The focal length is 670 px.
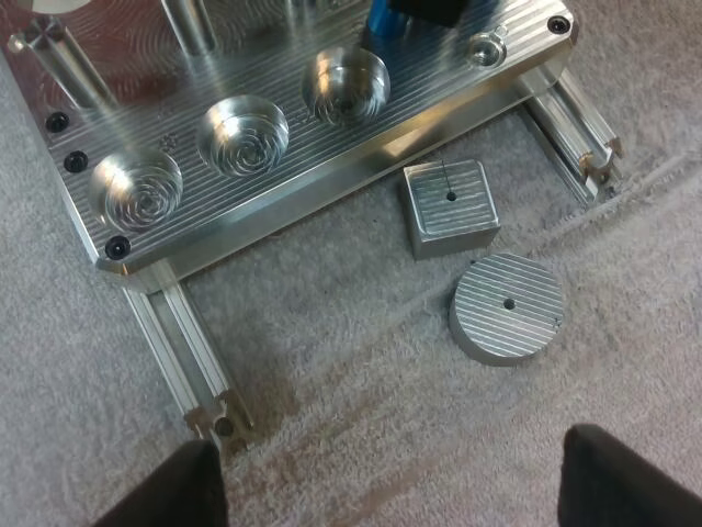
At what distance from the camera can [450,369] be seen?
0.32 metres

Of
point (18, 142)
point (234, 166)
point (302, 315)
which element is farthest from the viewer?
point (18, 142)

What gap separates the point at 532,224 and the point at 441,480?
136mm

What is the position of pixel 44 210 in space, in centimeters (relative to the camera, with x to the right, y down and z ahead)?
(-16.6, -3.4, 34.9)

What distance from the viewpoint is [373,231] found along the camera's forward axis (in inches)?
13.57

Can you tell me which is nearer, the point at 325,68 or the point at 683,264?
the point at 325,68

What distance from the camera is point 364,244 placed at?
34.3 centimetres

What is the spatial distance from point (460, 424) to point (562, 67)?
0.590 ft

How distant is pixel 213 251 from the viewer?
308 mm

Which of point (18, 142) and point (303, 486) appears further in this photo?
point (18, 142)

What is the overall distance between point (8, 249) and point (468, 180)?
23.5 centimetres

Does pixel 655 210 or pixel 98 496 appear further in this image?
pixel 655 210

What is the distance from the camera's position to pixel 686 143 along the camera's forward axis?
0.36m

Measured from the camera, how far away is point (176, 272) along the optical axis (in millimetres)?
305

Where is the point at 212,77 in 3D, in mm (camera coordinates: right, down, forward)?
(-69, -90, 306)

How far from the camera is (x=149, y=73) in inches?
12.08

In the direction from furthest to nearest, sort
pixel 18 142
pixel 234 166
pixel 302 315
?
1. pixel 18 142
2. pixel 302 315
3. pixel 234 166

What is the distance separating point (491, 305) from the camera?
0.997 ft

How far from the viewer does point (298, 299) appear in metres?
0.33

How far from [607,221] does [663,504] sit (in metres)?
0.29

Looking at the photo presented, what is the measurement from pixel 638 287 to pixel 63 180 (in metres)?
0.28

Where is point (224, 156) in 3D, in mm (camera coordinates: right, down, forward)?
(-62, -53, 297)

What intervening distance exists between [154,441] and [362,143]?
0.17m
